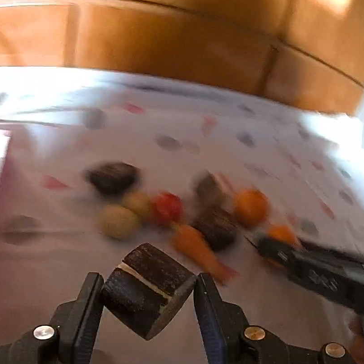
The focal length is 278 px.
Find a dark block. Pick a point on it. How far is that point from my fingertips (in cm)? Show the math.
Where the fingertips would meet: at (147, 278), depth: about 13.1 cm
Dark block: at (148, 289), depth: about 10.0 cm
Forward = object depth - fingertip depth = 10.0 - 13.1 = -3.1 cm
Right of the fingertips: about 0.1 cm
Down from the fingertips: about -0.4 cm
Distance = sqrt(forward^2 + right^2 + down^2) = sqrt((-3.1)^2 + 0.1^2 + (-0.4)^2) = 3.1 cm
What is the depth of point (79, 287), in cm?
17.8
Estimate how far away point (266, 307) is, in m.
0.198
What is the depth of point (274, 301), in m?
0.204
